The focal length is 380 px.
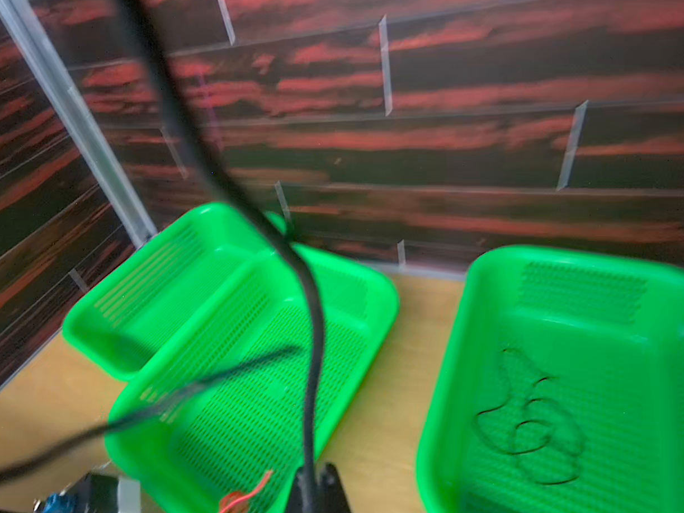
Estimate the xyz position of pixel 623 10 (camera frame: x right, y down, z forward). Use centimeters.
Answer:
(27.5, -22.7, 40.7)

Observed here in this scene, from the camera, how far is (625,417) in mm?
459

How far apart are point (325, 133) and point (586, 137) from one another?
1.138ft

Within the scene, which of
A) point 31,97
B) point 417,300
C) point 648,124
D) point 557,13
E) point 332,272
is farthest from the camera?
point 31,97

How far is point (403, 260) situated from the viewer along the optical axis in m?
0.721

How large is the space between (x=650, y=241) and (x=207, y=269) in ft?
2.451

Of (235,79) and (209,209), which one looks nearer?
(235,79)

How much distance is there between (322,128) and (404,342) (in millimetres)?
340

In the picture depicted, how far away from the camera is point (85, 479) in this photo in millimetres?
267

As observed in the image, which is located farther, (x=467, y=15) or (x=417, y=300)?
(x=417, y=300)

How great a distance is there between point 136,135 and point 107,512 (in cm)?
71.4

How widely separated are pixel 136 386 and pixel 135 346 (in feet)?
0.751

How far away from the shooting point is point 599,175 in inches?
20.10

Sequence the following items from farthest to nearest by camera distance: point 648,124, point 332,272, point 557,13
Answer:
1. point 332,272
2. point 648,124
3. point 557,13

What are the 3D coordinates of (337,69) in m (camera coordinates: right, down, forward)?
(-0.009, -0.245, 0.540)

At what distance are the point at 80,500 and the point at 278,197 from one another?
0.557 m

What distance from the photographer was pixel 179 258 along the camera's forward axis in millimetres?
777

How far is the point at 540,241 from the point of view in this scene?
1.956 feet

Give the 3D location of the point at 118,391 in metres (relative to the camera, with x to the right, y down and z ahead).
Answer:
(-0.381, 0.213, 0.596)

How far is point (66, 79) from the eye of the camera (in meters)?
0.741

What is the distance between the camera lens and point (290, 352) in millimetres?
587

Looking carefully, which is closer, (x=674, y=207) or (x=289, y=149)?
(x=674, y=207)

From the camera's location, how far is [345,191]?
26.24 inches
